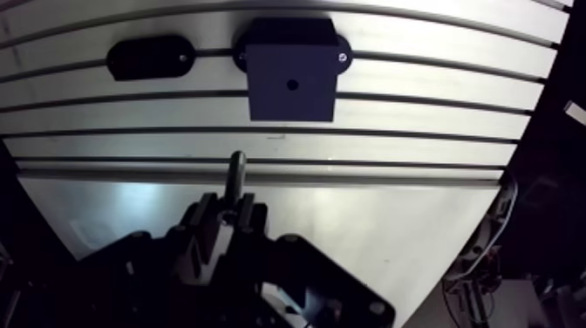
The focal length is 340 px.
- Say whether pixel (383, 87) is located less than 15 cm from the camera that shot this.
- no
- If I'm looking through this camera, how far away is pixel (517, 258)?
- 247.1 cm
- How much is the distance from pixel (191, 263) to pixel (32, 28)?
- 37.1 cm
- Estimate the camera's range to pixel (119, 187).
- 45.0 cm
